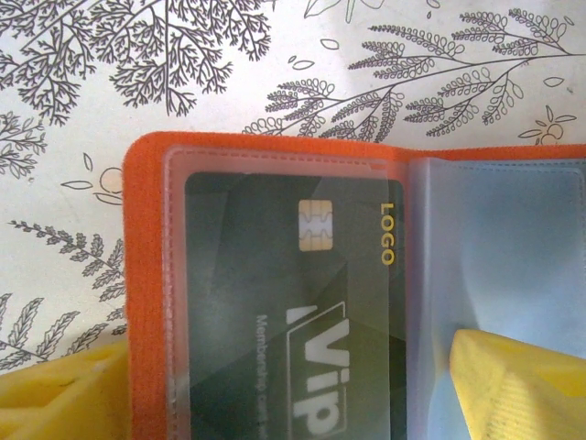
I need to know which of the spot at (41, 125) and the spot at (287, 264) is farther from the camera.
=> spot at (41, 125)
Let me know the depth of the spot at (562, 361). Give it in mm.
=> 72
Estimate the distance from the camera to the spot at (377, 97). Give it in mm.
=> 104
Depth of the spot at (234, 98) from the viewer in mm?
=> 100
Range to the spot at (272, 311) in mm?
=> 71
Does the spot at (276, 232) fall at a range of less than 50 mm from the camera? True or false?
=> False
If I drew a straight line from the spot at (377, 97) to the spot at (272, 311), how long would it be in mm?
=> 70
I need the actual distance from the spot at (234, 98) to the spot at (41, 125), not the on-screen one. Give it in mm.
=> 52
